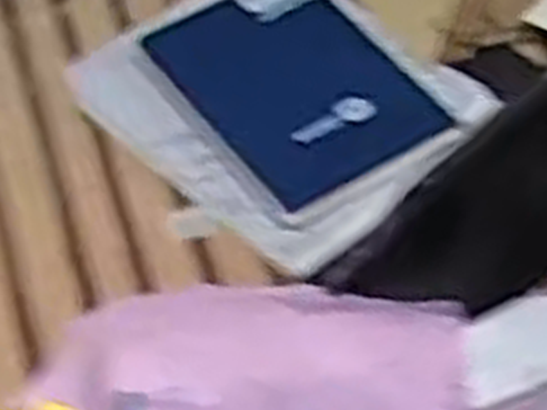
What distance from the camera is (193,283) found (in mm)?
874

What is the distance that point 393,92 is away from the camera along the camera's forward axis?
944 millimetres

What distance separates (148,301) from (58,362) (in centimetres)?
6.5

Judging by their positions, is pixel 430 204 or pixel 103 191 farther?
pixel 103 191

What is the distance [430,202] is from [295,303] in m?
0.13

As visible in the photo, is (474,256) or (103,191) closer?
(474,256)

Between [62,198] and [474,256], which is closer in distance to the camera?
[474,256]

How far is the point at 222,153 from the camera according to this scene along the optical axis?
932 mm

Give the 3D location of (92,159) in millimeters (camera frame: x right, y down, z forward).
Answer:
(-121, -31, 953)

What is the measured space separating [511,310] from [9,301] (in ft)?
1.03

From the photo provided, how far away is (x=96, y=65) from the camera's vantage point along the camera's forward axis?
3.247ft

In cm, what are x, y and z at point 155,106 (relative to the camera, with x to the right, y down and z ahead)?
(-8.0, -6.7, 96.6)

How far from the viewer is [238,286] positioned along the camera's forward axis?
84.8 cm

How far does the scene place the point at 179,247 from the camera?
0.90 meters

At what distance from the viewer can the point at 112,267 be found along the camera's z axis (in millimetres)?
892

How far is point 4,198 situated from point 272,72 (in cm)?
20.0

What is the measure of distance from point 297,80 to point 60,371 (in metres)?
0.27

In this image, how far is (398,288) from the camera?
2.742 ft

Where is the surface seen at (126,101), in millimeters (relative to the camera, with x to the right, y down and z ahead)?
(-100, -71, 971)

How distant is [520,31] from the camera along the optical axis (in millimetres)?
953

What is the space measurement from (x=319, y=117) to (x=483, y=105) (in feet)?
0.38
